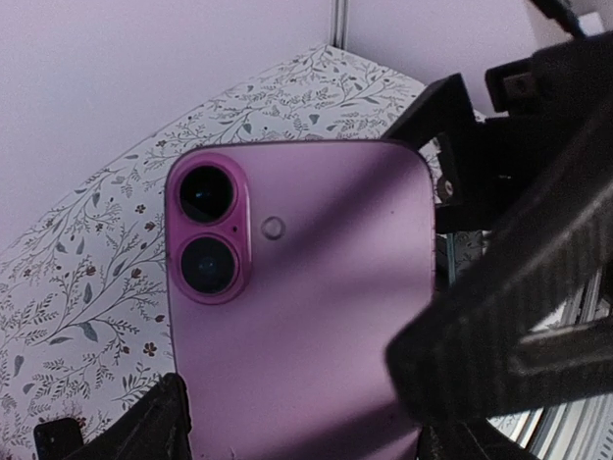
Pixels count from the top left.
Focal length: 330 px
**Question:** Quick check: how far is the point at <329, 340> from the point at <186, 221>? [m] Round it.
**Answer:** ~0.04 m

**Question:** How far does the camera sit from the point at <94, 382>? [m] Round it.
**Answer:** ~0.31 m

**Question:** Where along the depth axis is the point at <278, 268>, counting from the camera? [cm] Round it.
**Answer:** ~8 cm

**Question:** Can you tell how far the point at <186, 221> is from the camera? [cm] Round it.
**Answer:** ~8 cm

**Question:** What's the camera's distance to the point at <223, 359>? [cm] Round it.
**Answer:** ~8 cm

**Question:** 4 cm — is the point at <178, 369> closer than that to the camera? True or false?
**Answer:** False

